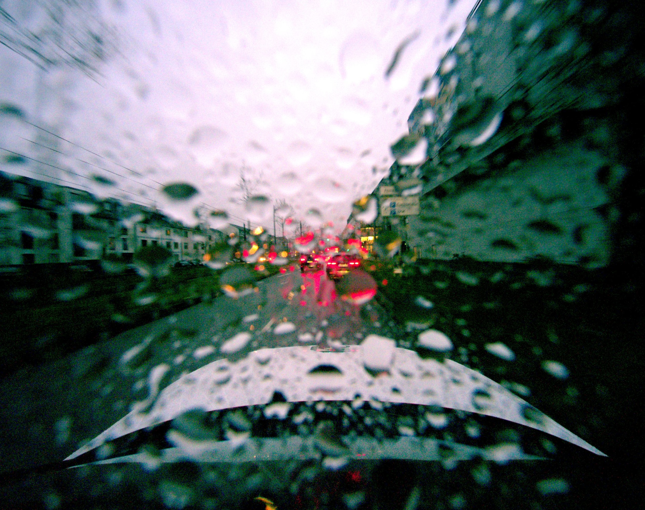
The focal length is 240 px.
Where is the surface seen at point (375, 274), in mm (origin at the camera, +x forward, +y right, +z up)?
(14336, 2899, -1207)

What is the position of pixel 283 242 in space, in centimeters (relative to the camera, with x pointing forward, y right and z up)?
(3081, -551, 136)

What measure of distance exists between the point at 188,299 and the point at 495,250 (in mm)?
23655

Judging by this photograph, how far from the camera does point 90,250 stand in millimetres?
38120

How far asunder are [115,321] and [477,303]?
27.2 ft

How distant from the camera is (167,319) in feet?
19.7

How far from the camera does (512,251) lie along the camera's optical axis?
19.2 m

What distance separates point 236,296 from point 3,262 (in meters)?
38.8

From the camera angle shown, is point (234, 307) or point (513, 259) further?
point (513, 259)

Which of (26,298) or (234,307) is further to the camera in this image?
(26,298)

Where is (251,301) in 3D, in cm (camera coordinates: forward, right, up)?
(792, -246, -156)

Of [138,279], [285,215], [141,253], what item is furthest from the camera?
[141,253]

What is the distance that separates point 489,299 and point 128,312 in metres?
8.96

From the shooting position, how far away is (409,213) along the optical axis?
1220cm

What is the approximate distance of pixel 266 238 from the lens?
2757 inches

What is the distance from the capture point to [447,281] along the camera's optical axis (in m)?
10.2

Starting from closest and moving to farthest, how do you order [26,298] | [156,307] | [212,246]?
[156,307] → [26,298] → [212,246]

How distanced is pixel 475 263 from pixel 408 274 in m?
12.6

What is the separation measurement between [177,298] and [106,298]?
10.2 ft

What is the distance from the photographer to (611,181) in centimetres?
1264

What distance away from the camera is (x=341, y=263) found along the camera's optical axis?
12.4m

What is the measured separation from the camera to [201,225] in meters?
31.6

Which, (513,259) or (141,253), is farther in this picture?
(141,253)
